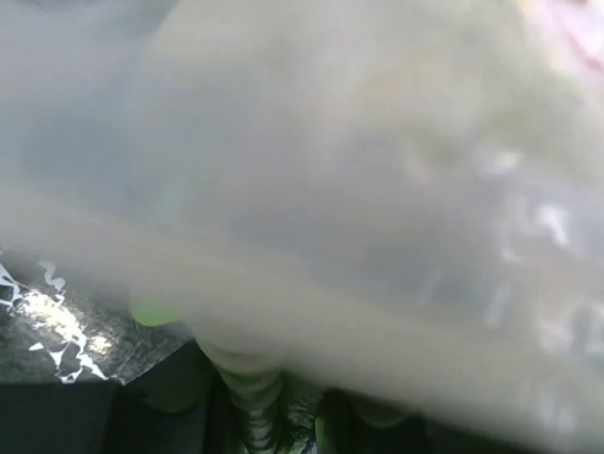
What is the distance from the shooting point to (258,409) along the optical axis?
0.09m

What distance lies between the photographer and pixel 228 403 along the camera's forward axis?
3.13 inches

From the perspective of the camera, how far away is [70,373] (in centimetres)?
18.6

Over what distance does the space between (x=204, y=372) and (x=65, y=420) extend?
0.05m

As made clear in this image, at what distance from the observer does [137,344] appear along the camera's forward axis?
0.649 ft

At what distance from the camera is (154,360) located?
0.20m

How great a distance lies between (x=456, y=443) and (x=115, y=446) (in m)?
0.03

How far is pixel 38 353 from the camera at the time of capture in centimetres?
17.7

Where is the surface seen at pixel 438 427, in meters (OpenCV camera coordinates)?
(0.010, 0.015, 0.034)

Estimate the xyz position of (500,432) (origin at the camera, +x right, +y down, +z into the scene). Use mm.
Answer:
(14, 14, 32)

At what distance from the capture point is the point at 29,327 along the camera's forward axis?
6.78 inches

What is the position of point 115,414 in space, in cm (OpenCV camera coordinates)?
(-1.5, 1.5, 3.7)

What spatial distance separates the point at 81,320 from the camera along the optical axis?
182mm

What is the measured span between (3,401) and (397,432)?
0.105ft

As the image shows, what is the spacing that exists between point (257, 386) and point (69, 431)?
58mm

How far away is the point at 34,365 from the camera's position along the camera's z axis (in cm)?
17.7
